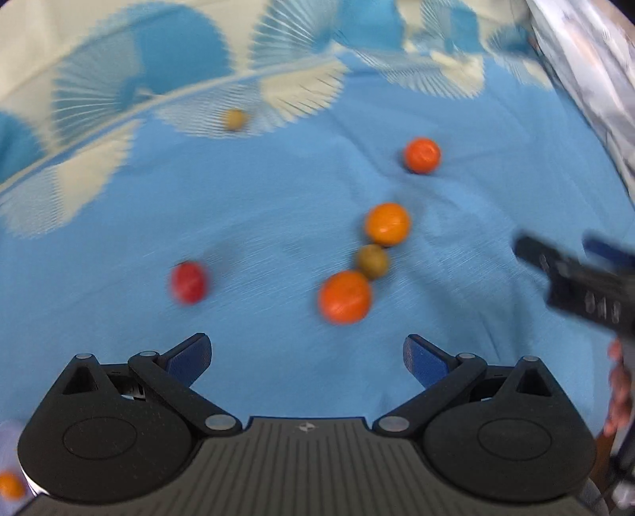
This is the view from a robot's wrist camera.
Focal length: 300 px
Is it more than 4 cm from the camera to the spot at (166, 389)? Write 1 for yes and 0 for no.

1

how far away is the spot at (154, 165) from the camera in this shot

27.3 cm

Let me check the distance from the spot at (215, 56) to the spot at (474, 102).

37.0 cm

